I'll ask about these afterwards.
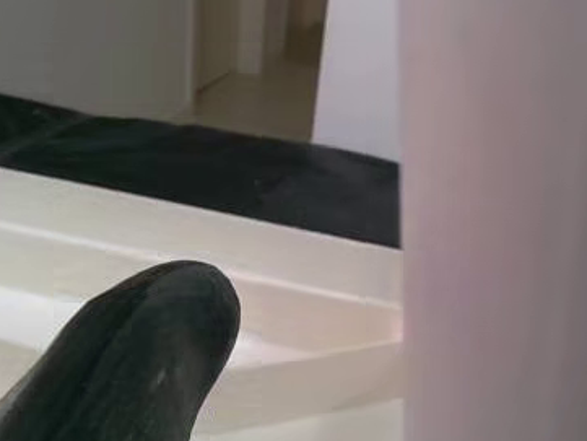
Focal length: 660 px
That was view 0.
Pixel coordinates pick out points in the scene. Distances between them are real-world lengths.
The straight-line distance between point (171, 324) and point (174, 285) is 0.007 m.
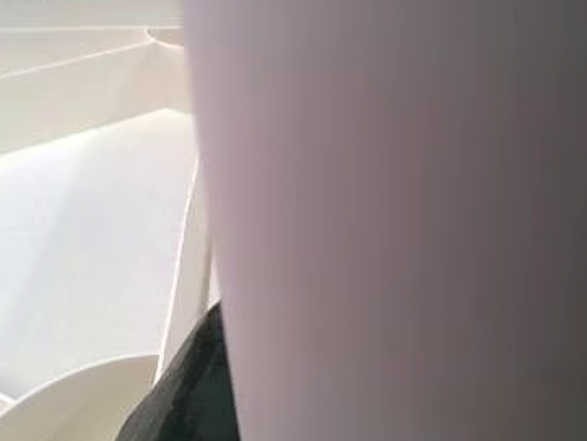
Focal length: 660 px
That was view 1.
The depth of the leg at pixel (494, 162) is 0.042 m.
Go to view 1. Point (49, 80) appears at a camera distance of 0.258 m.
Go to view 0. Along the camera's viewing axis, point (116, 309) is 0.076 m out.
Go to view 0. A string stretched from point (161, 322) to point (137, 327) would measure 0.004 m.
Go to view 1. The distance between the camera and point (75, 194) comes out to 0.228 m.
